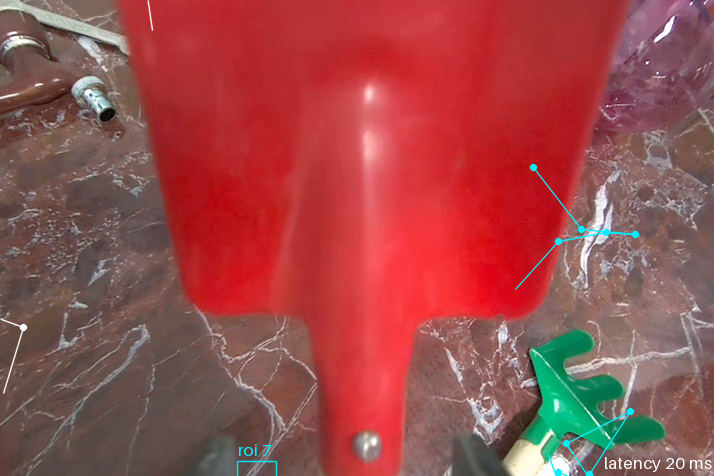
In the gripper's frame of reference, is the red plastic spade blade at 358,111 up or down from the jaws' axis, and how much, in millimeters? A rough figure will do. 74 millimetres up
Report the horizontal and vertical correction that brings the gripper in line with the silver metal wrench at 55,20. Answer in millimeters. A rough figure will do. 246 millimetres to the left, 74 millimetres up
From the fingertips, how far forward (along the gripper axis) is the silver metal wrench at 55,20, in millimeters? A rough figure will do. 324 millimetres
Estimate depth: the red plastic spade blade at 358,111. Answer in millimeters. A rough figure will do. 61 millimetres
